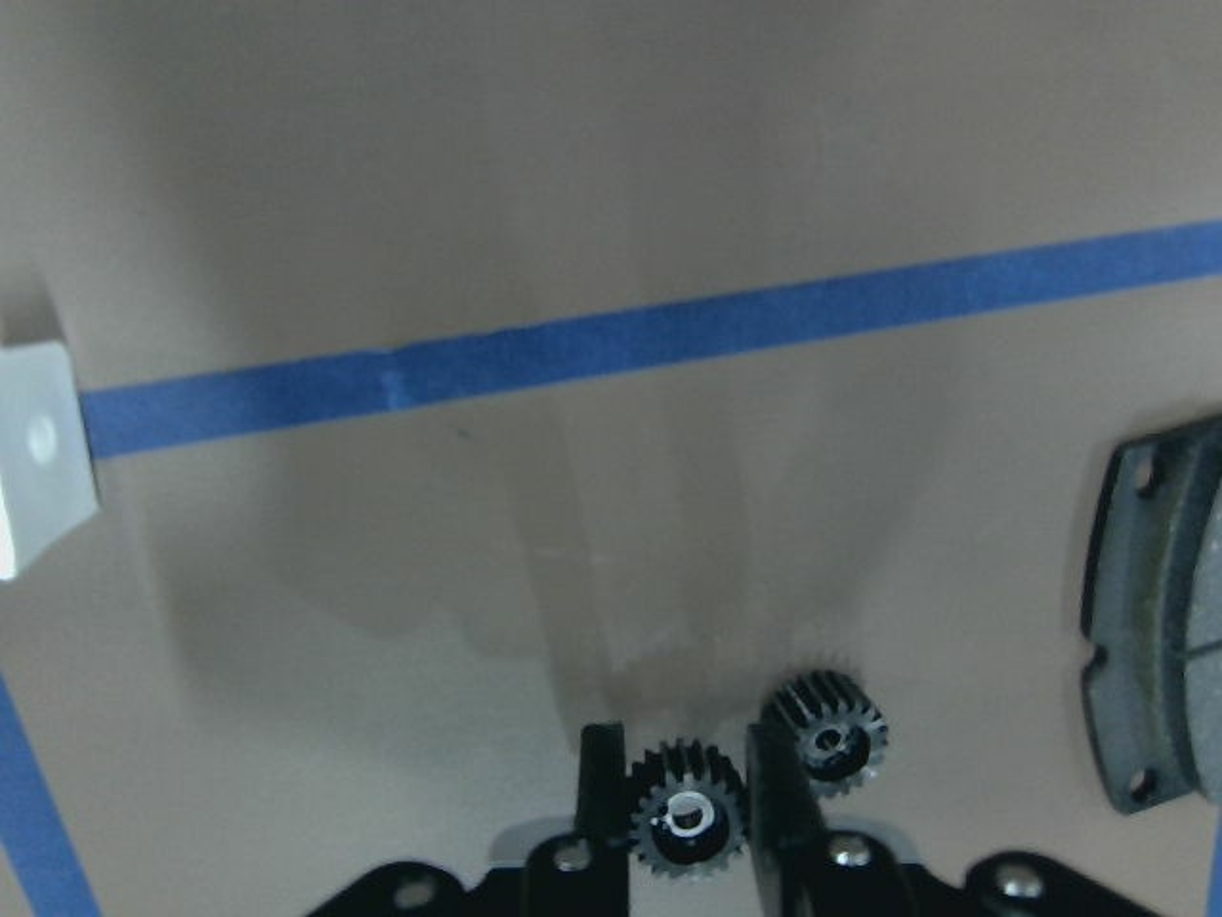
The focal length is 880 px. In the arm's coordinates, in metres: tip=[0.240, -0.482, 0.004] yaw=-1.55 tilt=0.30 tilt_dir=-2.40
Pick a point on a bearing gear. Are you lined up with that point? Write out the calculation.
Bearing gear: pixel (690, 793)
Spot straight below the gripper: (684, 778)
Gap right in the picture ≈ -0.003 m
Gap up in the picture ≈ 0.006 m
Picture right, in the arm's axes = (cos(yaw), sin(yaw)) = (cos(-1.55), sin(-1.55)) = (0.021, -1.000)
Picture up, in the arm's axes = (-sin(yaw), cos(yaw)) = (1.000, 0.021)
Move = gap right × picture right + gap up × picture up = -0.003 × (0.021, -1.000) + 0.006 × (1.000, 0.021) = (0.006, 0.003) m
Target = tip + move = (0.240, -0.482) + (0.006, 0.003) = (0.246, -0.479) m
Distance to move = √(0.006² + 0.003²) = 0.007 m
Lined up (within 0.02 m)? 0.007 < 0.02, so yes
